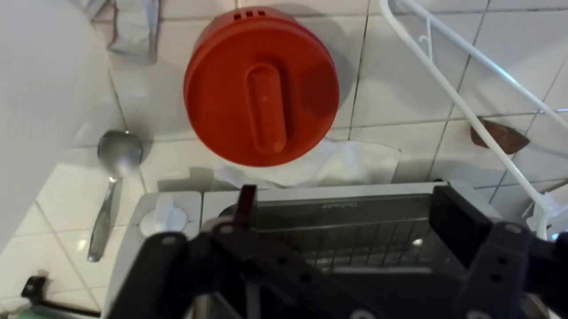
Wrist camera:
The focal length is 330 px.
Operator: Between the claim that the lid at (261, 87) is further left than the metal spoon at (119, 151) and the claim that the metal spoon at (119, 151) is further left than the lid at (261, 87), which is correct, the first claim or the second claim?
[A] the first claim
[B] the second claim
Robot: B
Operator: If the metal spoon at (119, 151) were pushed to the right in the image, would it end up nearer the photo's centre?
[A] no
[B] yes
Robot: B
